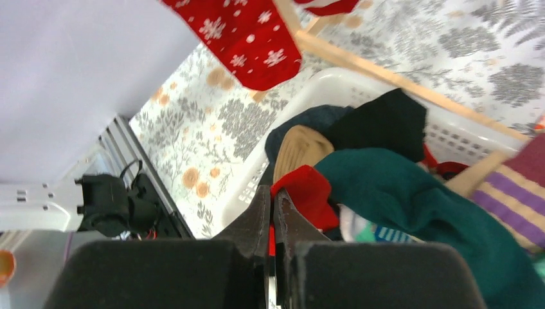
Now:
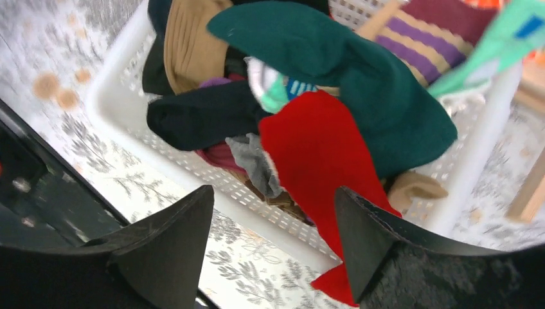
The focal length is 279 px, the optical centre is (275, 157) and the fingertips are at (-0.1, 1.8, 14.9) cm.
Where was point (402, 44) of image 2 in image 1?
[506, 205]
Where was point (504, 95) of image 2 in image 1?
out of view
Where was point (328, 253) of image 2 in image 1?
out of view
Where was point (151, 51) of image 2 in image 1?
[264, 173]
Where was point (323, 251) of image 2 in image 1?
out of view
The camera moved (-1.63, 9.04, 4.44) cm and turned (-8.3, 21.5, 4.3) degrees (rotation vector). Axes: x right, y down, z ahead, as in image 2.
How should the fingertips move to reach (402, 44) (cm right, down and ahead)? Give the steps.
Same point in image 1: (506, 205)
Lens distortion: small
With the camera's turn undone = (506, 205) rotated by (8.3, -21.5, -4.3) degrees = (366, 148)
Disparity in y = 148 − 44 = 104 px
Pixels from centre = 148 − 157 = -9 px
Depth = (focal length × move down − pixels from centre × move ahead) / disparity = (279 × 9.04 − (-9) × 4.44) / 104 = (2522.16 − (-39.96)) / 104 = 2562.12 / 104 = 24.6 cm
Right of the camera ≈ 11.4 cm
Down from the camera ≈ -10.1 cm
From the fingertips = (right, down, depth) − fingertips = (11.4, -10.1, 24.6) − (-0.1, 1.8, 14.9) = (11.5, -11.9, 9.7) cm
Is that point where the fingertips would close? no
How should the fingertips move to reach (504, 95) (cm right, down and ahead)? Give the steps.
Same point in image 1: out of view, so can't triangulate
Estimated depth ≈ 23.9 cm
Right of the camera ≈ 19.9 cm
Down from the camera ≈ -5.4 cm
From the fingertips = (right, down, depth) − fingertips = (19.9, -5.4, 23.9) − (-0.1, 1.8, 14.9) = (20.0, -7.2, 9.0) cm
Is that point where the fingertips would close? no
